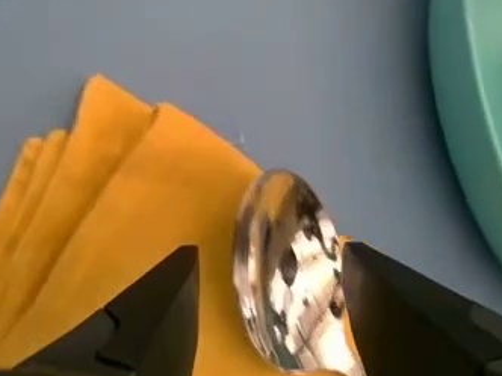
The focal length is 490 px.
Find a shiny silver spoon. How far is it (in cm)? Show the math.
Pixel: (286, 237)
Opposite edges: (267, 171), (311, 372)
Apparent size = √((311 - 267)² + (372 - 171)²) = 206 px
Actual size ≈ 5.3 cm
Depth = focal length · actual size / apparent size = 490 · 5.3 / 206 = 12.6 cm
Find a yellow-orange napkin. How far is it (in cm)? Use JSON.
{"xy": [124, 186], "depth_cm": 11.5}
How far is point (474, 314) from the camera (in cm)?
7.0
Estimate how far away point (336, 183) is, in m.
0.175
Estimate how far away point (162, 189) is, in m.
0.120
